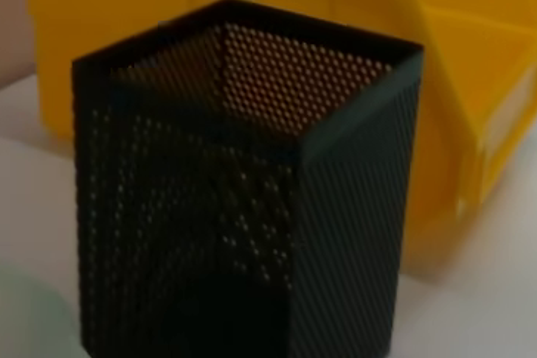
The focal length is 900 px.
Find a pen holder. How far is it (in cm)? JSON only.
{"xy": [245, 131], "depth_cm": 20.8}
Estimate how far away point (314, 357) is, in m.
0.240
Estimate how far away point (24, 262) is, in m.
0.332
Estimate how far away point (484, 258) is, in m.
0.350
